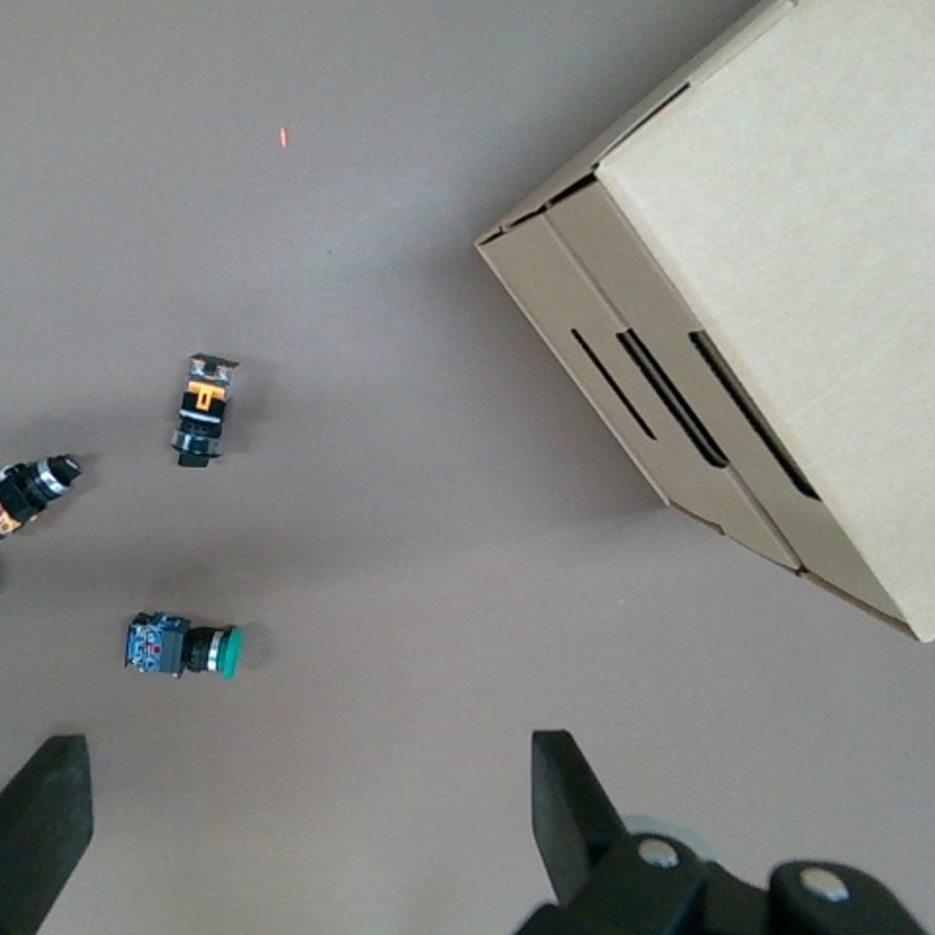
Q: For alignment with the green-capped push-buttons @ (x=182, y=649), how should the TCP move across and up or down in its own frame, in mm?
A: left: 114 mm, down: 111 mm
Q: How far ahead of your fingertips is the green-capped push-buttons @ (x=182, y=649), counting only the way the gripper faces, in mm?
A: approx. 366 mm
